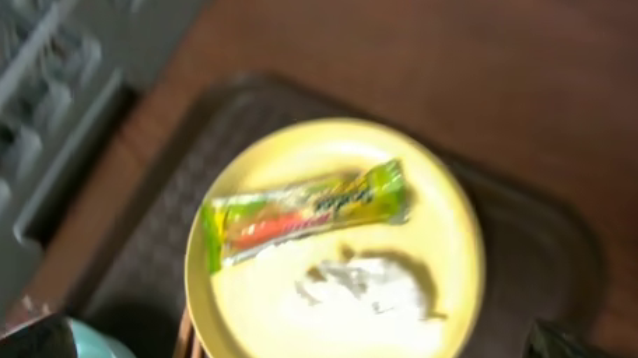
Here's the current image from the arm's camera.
Distance (the surface at [227, 306], the plate at [333, 347]):
75 mm
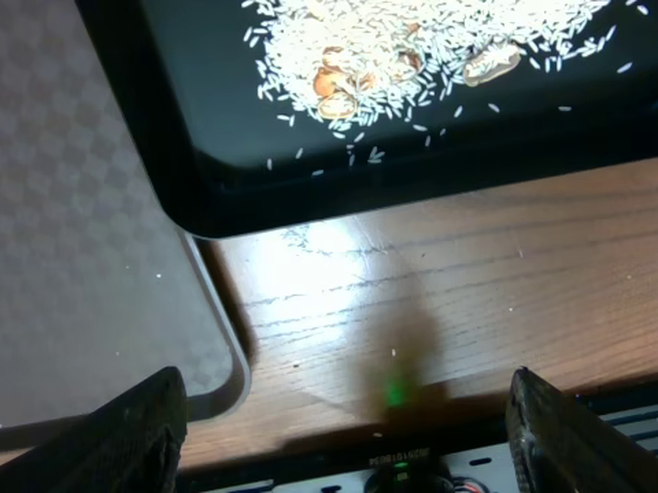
Distance (the black tray at [455, 151], the table at [483, 301]):
104 mm
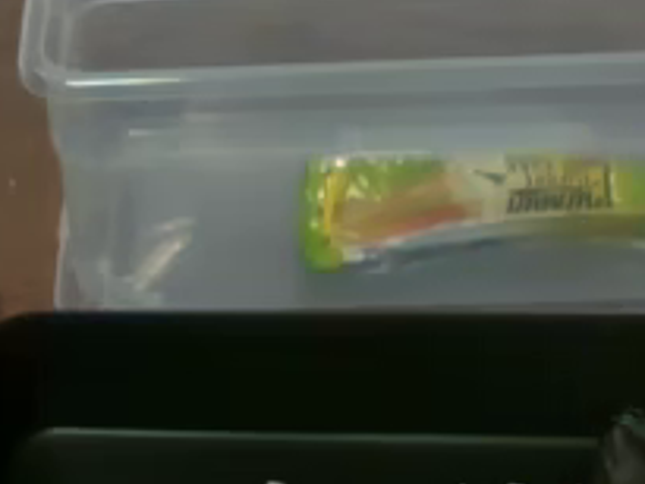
Distance (the green-and-orange wrapper at [495, 202], the surface at [372, 369]):
87 mm
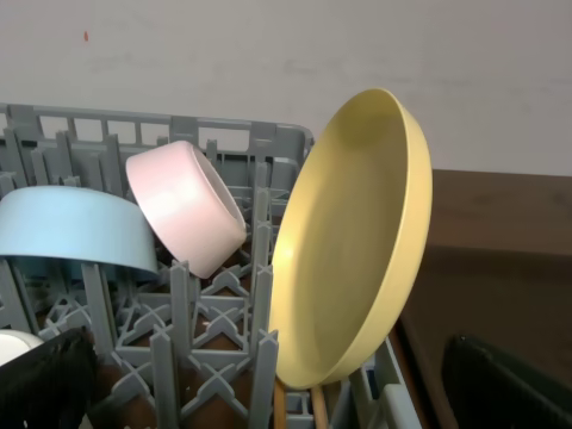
Distance (the surface at [353, 353], the plate at [352, 240]):
105 mm
